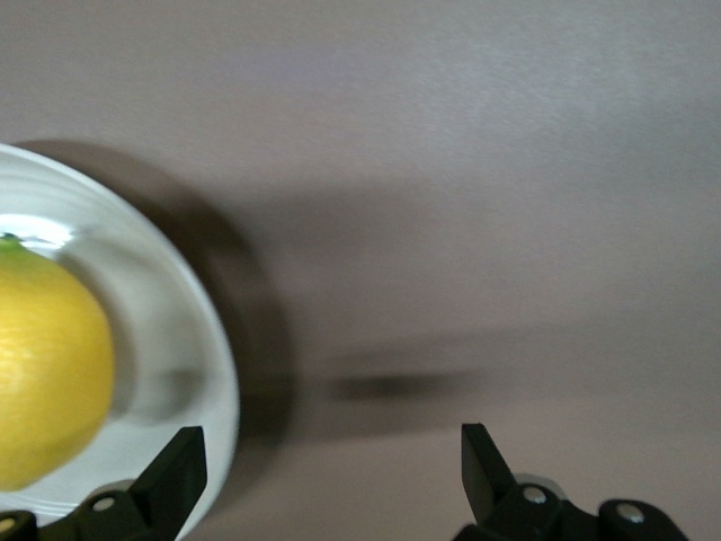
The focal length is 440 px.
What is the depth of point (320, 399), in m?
0.205
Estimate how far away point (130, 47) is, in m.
0.170
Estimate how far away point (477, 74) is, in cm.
16.6
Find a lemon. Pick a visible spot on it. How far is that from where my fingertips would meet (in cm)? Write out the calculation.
Where the fingertips would meet: pixel (334, 431), depth: about 16.4 cm
Lemon: pixel (45, 377), depth: about 14.6 cm
Ahead = object depth - fingertip depth = 14.6 - 16.4 = -1.8 cm
Right of the fingertips: about -9.6 cm
Down from the fingertips: about -2.4 cm
Distance = sqrt(ahead^2 + right^2 + down^2) = sqrt((-1.8)^2 + (-9.6)^2 + (-2.4)^2) = 10.1 cm
